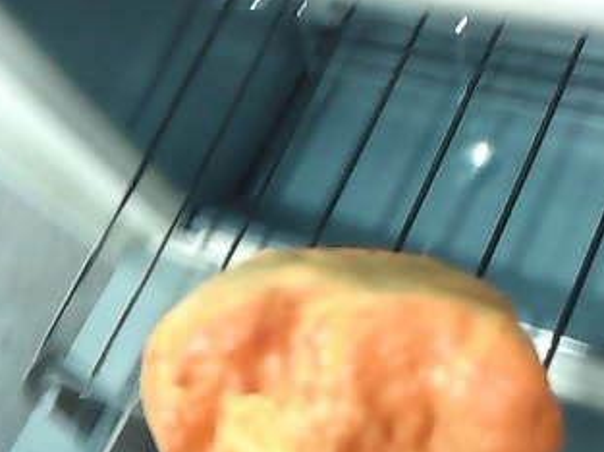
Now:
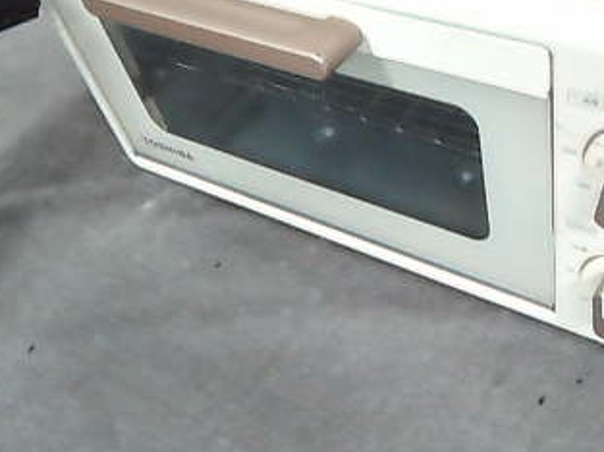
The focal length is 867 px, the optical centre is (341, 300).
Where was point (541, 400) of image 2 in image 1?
out of view
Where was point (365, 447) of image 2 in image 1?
out of view
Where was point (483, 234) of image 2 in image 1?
out of view
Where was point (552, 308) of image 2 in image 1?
out of view
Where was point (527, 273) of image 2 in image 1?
out of view
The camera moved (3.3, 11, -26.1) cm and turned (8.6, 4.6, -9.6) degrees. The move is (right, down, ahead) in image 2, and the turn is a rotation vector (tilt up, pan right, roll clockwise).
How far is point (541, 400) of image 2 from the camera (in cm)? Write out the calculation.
Same point in image 1: out of view, so can't triangulate
Depth ≈ 44.5 cm
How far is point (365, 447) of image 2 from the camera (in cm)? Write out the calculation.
Same point in image 1: out of view, so can't triangulate
Depth ≈ 44.8 cm
